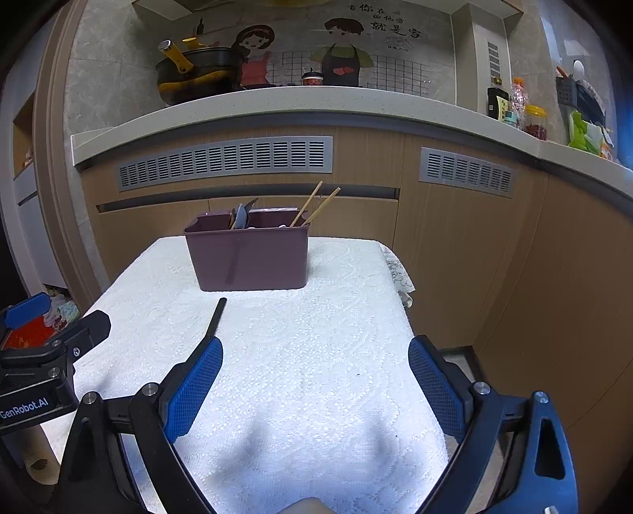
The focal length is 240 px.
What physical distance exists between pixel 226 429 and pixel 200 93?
0.817 metres

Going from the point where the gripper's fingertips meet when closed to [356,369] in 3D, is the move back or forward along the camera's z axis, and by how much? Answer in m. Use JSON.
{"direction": "forward", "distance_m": 0.121}

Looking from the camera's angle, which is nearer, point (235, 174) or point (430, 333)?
point (235, 174)

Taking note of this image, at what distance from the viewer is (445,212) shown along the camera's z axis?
0.508 metres

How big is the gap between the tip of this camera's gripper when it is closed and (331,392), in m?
0.132

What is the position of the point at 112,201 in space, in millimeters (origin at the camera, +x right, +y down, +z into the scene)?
(-597, -197, 516)

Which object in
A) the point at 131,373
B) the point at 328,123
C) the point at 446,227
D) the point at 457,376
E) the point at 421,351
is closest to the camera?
the point at 457,376

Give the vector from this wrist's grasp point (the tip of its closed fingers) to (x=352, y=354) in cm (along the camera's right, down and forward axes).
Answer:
(4.2, 6.3, 14.0)

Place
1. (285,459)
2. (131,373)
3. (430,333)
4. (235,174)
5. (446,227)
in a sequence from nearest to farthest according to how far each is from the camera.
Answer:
1. (285,459)
2. (131,373)
3. (235,174)
4. (446,227)
5. (430,333)

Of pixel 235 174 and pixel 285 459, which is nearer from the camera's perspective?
pixel 285 459

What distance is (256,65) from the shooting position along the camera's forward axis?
75.2 cm

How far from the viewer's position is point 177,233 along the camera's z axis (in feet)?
1.843

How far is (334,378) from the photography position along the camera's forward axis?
0.788 feet

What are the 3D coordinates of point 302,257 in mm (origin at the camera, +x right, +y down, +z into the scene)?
(-18, -15, 354)

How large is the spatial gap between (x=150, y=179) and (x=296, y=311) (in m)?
0.508

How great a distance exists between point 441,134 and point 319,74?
61.2cm

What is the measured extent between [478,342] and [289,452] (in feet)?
2.727

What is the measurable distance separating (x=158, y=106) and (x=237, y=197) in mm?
849

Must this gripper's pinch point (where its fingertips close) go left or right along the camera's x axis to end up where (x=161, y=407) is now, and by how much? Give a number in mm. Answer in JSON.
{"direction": "left", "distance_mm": 52}

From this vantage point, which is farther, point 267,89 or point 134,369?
point 267,89

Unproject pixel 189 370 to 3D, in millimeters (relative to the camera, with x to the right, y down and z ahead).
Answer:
(-49, 40, 80)

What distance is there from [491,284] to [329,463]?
2.295 feet

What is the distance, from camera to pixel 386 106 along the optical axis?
38.2 centimetres

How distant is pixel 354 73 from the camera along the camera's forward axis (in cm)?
76.6

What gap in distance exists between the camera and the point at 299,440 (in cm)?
17.8

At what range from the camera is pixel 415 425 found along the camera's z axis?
0.184m

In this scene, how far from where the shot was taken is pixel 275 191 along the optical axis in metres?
0.514
